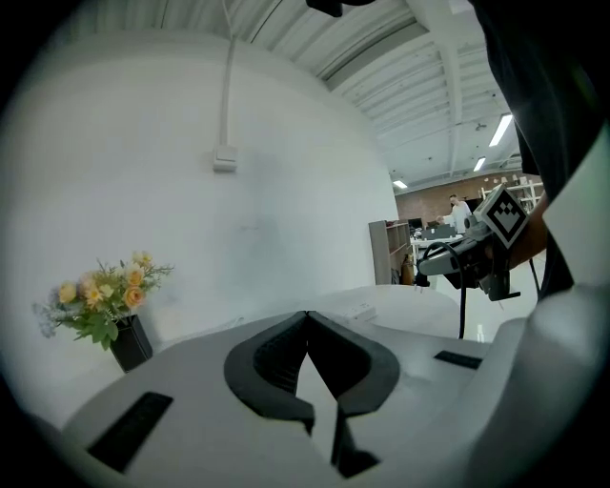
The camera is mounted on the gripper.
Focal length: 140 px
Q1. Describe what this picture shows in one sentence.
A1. A fisheye view from a gripper with black fingers shows a white room with a vase of flowers on the left, a hand-held device with a patterned marker on the right, and a person in the background.

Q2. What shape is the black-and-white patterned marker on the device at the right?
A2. It is a square, tilted so that it looks like a diamond.

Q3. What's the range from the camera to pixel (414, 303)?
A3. 37.0 cm

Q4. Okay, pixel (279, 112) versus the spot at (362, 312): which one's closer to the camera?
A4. the spot at (362, 312)

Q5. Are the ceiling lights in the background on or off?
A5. Switched on

